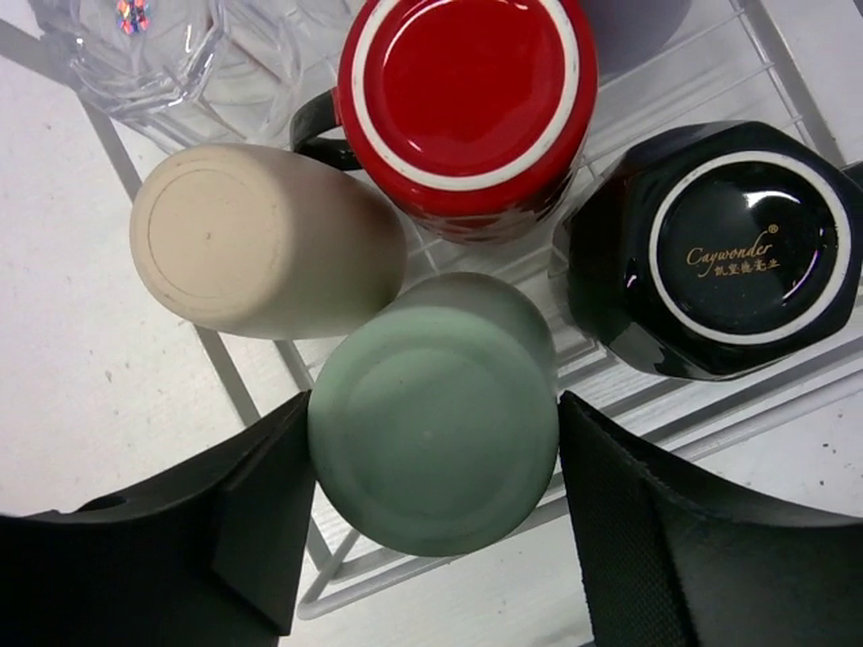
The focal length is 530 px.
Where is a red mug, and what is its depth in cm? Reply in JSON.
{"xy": [465, 101], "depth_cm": 16.1}
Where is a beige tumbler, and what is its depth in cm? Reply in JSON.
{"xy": [263, 239], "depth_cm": 15.3}
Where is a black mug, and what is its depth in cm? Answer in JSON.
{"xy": [711, 250], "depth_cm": 12.8}
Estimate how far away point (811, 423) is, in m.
0.28
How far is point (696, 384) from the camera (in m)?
0.28
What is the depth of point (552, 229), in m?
0.28
